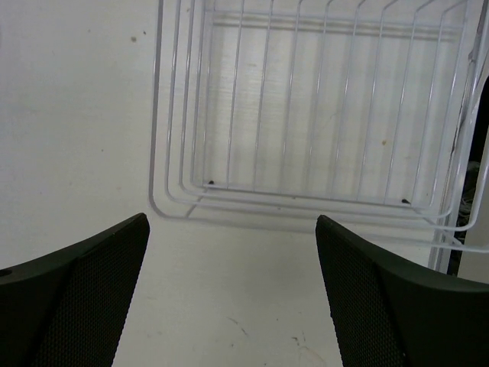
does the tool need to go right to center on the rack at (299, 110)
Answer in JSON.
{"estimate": true}
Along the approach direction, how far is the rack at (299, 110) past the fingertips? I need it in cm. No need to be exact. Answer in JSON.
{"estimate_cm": 21}
